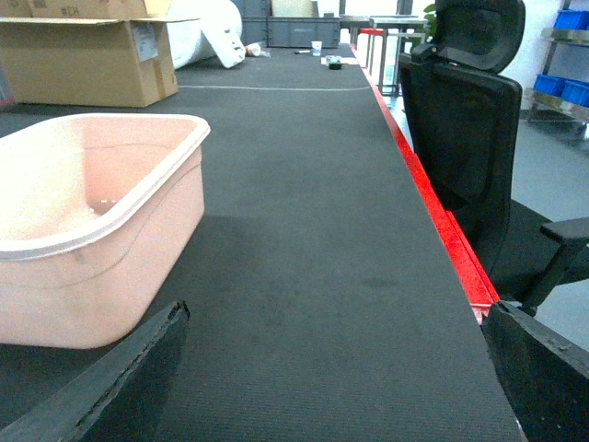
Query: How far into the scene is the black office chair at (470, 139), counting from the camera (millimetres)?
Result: Roughly 880 mm
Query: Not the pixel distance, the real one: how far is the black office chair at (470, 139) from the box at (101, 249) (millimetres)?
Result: Roughly 850 mm
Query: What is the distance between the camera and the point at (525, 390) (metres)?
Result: Roughly 0.085 m
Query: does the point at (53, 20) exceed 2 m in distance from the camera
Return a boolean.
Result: False
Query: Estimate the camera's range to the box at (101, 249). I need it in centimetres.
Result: Roughly 28.6 cm
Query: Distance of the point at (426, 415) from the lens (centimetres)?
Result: Roughly 30.1 cm
